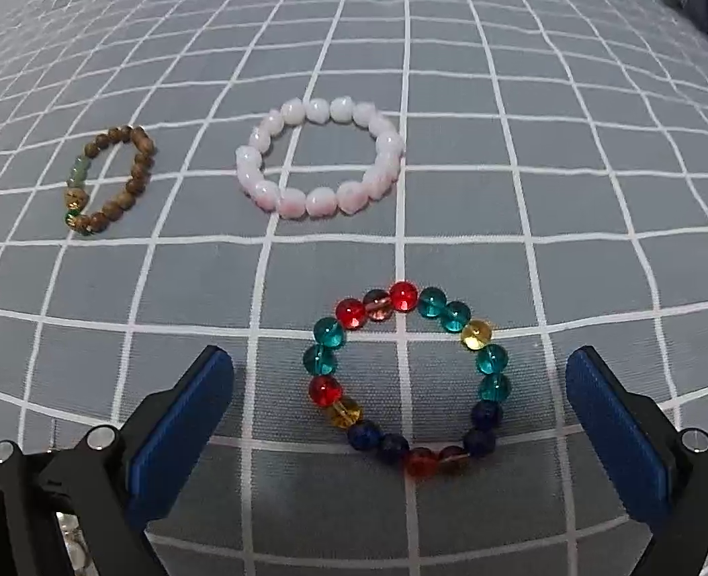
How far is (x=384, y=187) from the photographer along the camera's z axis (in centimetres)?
15.9

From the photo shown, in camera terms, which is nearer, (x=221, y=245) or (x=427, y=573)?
(x=427, y=573)

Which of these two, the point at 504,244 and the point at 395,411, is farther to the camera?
the point at 504,244

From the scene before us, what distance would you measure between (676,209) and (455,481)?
15.5 centimetres

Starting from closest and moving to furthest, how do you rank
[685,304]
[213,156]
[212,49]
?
[685,304] → [213,156] → [212,49]

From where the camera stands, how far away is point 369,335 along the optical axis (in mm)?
136

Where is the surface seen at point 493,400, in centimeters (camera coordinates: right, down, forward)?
(4.3, 3.6, 12.1)

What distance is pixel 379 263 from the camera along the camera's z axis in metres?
0.148

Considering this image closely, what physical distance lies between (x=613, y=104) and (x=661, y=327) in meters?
0.139

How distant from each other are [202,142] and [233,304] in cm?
9.0

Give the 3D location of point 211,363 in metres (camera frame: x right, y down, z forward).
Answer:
(-0.039, 0.021, 0.109)

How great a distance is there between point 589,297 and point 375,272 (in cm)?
8.0

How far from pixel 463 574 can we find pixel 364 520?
0.116 ft

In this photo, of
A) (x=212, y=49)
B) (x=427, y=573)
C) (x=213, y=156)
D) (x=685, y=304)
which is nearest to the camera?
(x=427, y=573)

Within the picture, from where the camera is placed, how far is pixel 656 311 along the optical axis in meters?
0.129

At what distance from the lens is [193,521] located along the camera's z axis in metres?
0.110

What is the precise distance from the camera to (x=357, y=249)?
151mm

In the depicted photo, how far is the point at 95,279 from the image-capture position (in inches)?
5.82

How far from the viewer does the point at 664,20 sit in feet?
0.868

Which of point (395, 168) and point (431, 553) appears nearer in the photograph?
point (431, 553)

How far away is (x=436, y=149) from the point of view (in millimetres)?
172

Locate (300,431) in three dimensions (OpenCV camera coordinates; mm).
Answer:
(-17, 45, 123)
